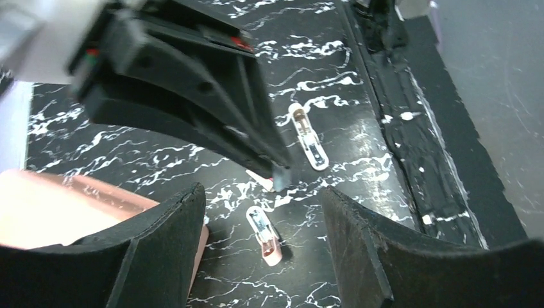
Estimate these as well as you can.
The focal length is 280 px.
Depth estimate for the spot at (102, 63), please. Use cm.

12.7 cm

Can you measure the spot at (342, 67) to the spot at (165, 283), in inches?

19.0 in

